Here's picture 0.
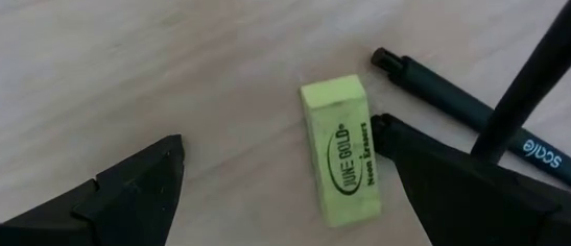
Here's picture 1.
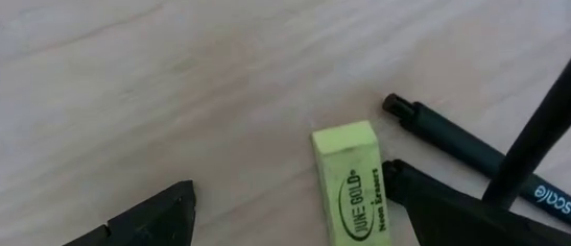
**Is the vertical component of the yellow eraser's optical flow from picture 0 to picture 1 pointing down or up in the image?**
down

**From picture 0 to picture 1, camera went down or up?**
up

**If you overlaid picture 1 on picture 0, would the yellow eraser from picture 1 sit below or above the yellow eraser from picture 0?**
below

